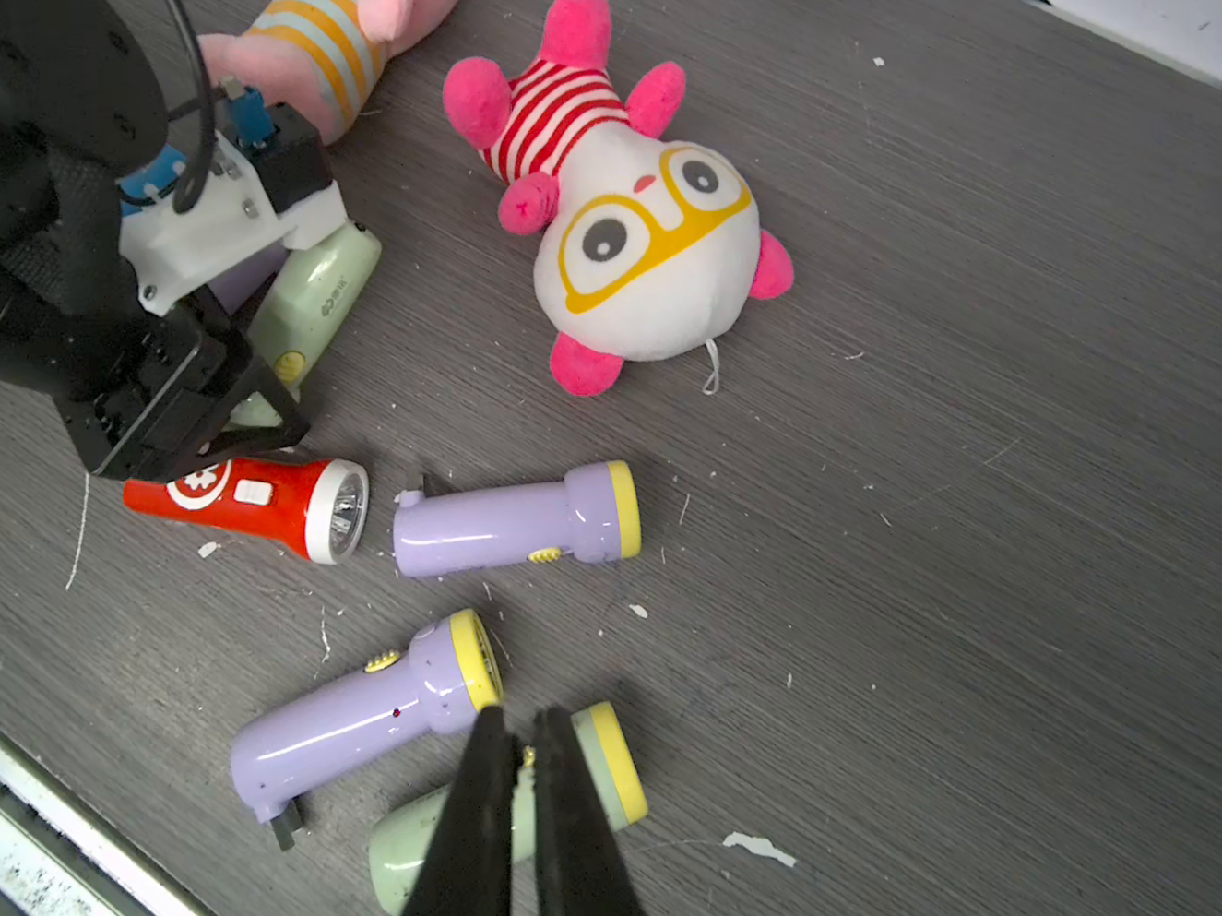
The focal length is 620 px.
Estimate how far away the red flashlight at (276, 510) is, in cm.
30.3
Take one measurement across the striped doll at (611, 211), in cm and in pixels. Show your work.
Real size: about 20.1 cm
Edges: (528, 66), (714, 390)
Size in the image = sqrt((714 - 528)^2 + (390 - 66)^2) = 374 px
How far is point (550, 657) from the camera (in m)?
0.313
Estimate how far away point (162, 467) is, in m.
0.255
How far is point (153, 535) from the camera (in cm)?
33.0
